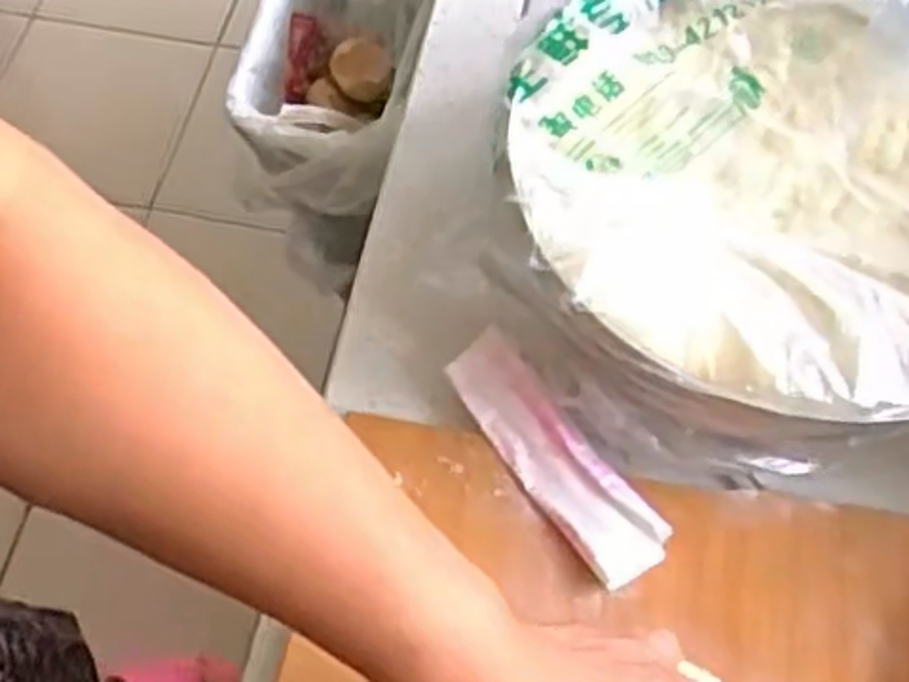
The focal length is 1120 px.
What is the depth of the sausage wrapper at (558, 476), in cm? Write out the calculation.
Edge pixels: (460, 354), (648, 571)
Actual size ≈ 13.5 cm
Apparent size = √((648 - 460)² + (571 - 354)²) = 287 px
Distance = focal length × actual size / apparent size = 1120 × 13.5 / 287 = 52.7 cm
